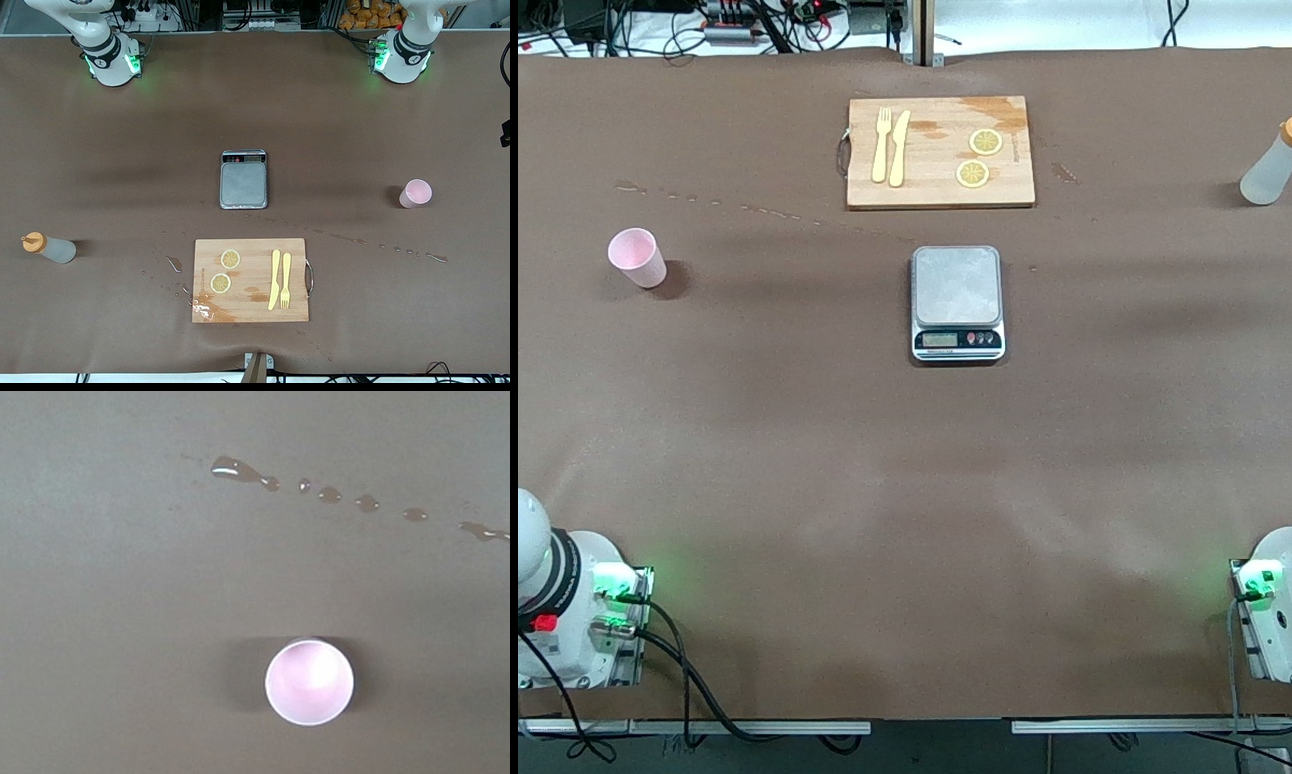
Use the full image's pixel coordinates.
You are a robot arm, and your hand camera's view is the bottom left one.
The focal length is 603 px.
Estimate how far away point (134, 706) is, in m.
0.626
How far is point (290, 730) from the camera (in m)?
0.625
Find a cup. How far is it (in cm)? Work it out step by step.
Position in the image: (309, 683)
Edge pixels: (264, 682), (353, 682)
Size in the image = 353 - 264 = 89 px
Actual size ≈ 8.5 cm
Depth = focal length · actual size / size in the image = 603 · 8.5 / 89 = 57.6 cm
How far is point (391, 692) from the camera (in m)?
0.612
